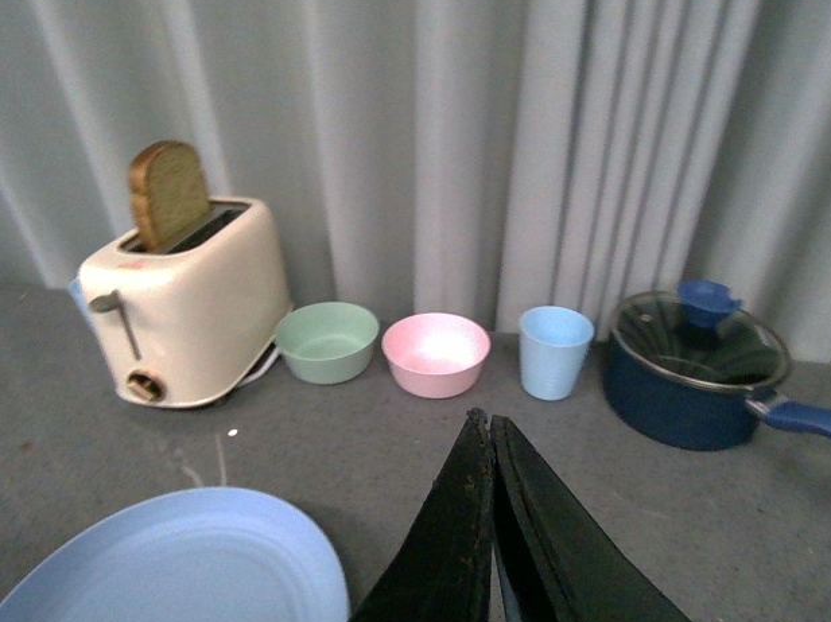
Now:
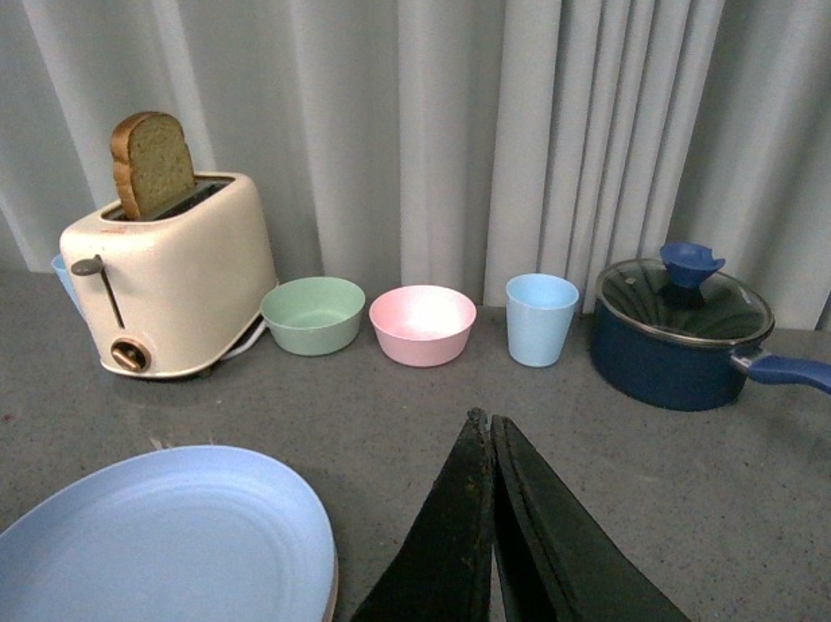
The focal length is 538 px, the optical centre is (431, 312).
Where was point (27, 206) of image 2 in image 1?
[44, 224]
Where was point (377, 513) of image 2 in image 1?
[389, 556]
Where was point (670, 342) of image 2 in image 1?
[684, 385]
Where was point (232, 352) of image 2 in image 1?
[246, 379]
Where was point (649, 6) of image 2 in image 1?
[671, 43]
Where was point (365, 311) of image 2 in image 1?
[378, 341]
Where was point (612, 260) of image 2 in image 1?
[628, 291]
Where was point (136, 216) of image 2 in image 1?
[153, 246]
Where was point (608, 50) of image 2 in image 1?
[628, 86]
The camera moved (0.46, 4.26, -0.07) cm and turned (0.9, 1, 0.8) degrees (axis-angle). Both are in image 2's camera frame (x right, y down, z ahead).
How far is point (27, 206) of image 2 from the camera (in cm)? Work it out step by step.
Same point in image 1: (44, 224)
Lens distortion: small
With the camera's turn undone = (44, 224) rotated by (-0.9, -1, -0.8) degrees = (29, 237)
Shift in y = 237 - 206 = 31 px
Pixels from centre = 237 - 312 = -75 px
Depth = (focal length * move down - pixels from centre * move ahead) / shift = (538 * 4.26 - (-75) * (-0.07)) / 31 = (2291.88 - 5.25) / 31 = 2286.63 / 31 = 73.8 cm
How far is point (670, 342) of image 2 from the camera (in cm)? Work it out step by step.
Same point in image 1: (684, 385)
Lens distortion: small
With the camera's turn undone = (684, 385) rotated by (-0.9, -1, -0.8) degrees = (674, 390)
Shift in y = 390 - 342 = 48 px
Pixels from centre = 390 - 312 = 78 px
Depth = (focal length * move down - pixels from centre * move ahead) / shift = (538 * 4.26 - 78 * (-0.07)) / 48 = (2291.88 - (-5.46)) / 48 = 2297.34 / 48 = 47.9 cm
